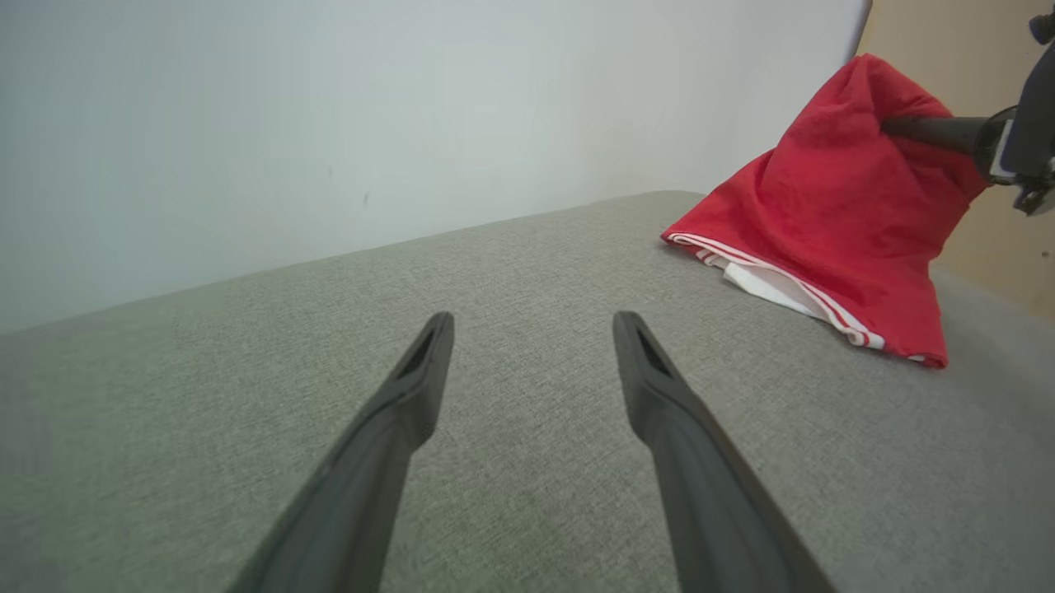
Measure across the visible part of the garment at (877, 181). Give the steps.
Physical size ≈ 18.0 cm
Endpoints: (797, 311), (931, 95)
Size in the image = √((931 − 797)² + (311 − 95)²) = 254 px
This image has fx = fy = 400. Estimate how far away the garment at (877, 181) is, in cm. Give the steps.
Distance = focal length × physical size ÷ size in the image = 400 × 18.0 ÷ 254 = 28.3 cm
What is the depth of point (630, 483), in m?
0.148
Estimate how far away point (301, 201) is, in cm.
43.2
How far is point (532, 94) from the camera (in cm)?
54.0
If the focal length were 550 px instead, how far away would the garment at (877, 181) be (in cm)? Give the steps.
Distance = focal length × physical size ÷ size in the image = 550 × 18.0 ÷ 254 = 39.0 cm
